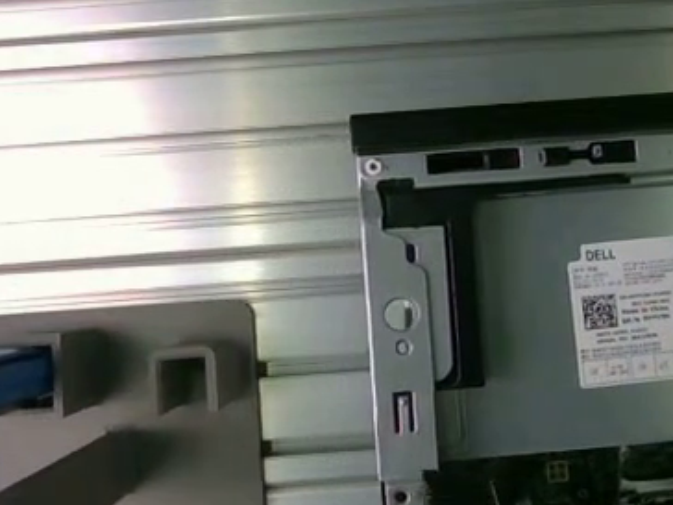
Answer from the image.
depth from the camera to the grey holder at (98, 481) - 0.336 metres.
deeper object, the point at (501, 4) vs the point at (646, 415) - The point at (501, 4).
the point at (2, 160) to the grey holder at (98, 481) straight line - 0.173 metres.
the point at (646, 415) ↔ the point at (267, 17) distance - 0.275 metres.
